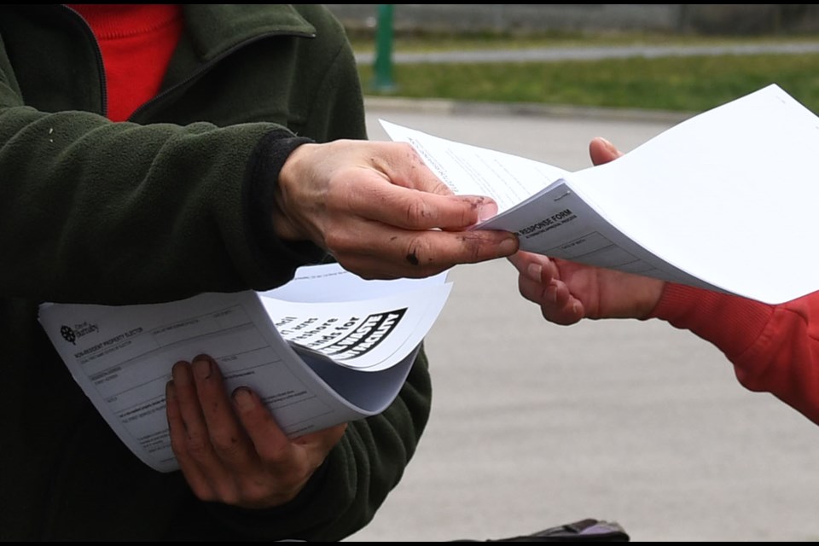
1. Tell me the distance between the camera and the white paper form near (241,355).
4.7 feet
